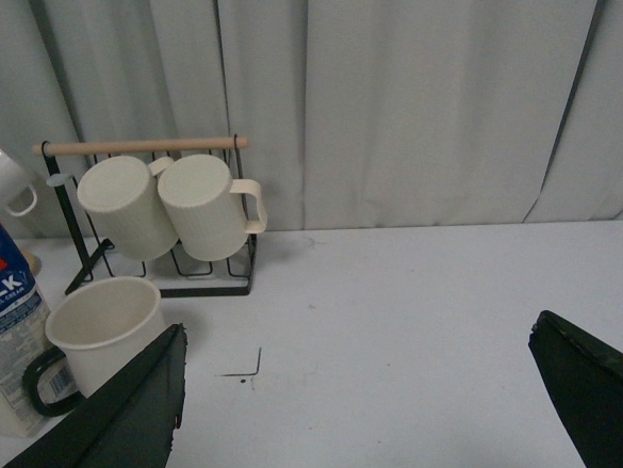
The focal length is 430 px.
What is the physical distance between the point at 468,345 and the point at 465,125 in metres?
0.286

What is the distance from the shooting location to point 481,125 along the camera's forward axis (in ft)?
1.832

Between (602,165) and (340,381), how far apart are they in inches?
19.27

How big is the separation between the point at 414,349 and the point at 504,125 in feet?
1.057

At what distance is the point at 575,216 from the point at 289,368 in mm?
522

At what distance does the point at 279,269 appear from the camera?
22.60 inches

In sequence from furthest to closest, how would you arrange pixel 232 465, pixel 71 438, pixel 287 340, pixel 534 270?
pixel 534 270
pixel 287 340
pixel 232 465
pixel 71 438

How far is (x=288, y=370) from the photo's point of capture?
1.388 ft

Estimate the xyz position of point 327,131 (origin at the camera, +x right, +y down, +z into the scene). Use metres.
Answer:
(0.021, -0.133, 0.552)

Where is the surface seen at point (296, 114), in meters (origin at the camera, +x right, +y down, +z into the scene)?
(-0.019, -0.152, 0.540)

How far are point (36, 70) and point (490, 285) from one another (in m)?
0.608

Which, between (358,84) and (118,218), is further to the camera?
(358,84)

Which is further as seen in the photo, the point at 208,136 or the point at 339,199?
the point at 339,199

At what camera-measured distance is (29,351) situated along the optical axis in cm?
34.2

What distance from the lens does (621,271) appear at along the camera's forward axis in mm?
562

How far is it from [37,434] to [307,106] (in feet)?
1.448

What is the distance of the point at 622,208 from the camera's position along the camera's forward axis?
655 mm

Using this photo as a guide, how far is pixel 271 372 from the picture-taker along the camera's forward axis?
421 millimetres

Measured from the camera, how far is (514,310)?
0.498 m

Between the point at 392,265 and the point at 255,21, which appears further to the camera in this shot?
the point at 392,265

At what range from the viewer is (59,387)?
0.369 m

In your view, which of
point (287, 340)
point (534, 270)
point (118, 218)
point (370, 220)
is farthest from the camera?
point (370, 220)

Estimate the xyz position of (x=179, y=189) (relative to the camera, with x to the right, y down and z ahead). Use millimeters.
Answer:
(-135, -46, 432)
